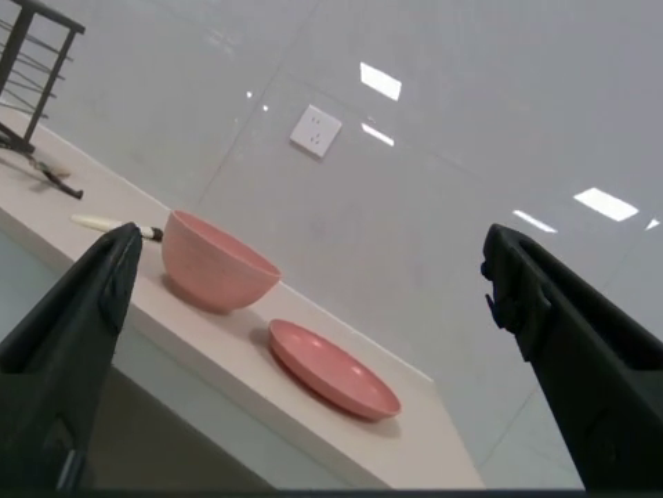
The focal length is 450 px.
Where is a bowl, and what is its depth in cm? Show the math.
Pixel: (216, 263)
Edge pixels: (161, 240), (260, 297)
Apparent span = √((260 − 161)² + (297 − 240)²) = 114 px
Real span ≈ 12.1 cm
Distance = focal length × real span / apparent span = 450 × 12.1 / 114 = 47.8 cm
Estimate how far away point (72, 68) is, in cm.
111.0
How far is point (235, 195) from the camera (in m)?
1.011
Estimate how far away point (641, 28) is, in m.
0.809
